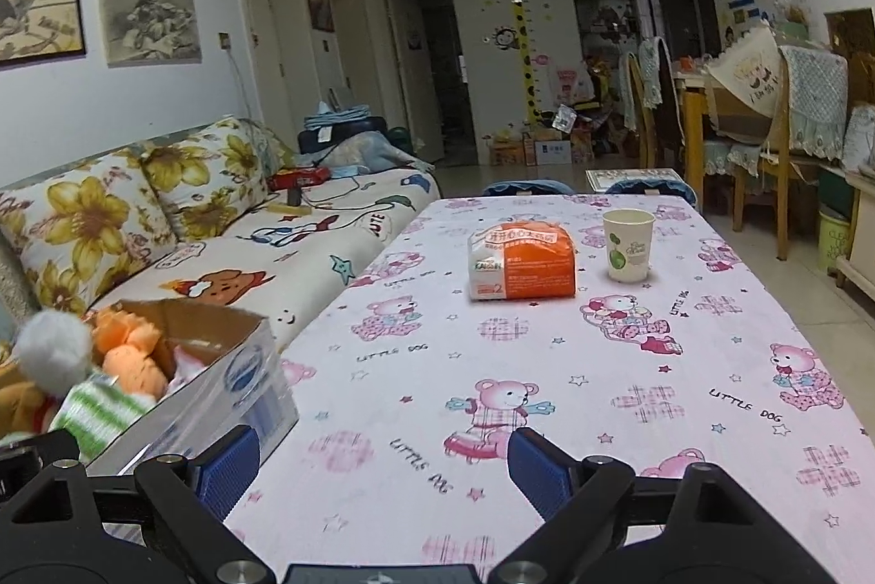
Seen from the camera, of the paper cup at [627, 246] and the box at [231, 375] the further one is the paper cup.
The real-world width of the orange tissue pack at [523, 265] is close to 11.7cm.
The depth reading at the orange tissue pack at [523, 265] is 48.4cm.
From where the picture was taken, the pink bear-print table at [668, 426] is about 28.5cm away.
